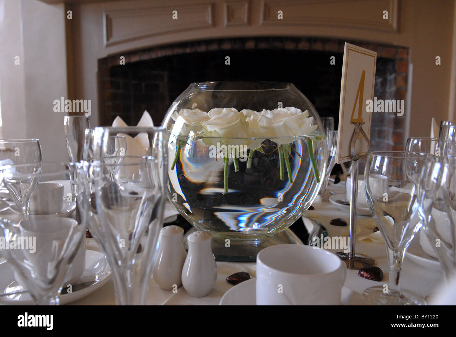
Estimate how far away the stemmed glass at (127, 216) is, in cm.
35.7
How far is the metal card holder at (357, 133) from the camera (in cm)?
62.9
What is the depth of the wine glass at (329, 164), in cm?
102.8
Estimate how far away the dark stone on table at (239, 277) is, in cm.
53.2
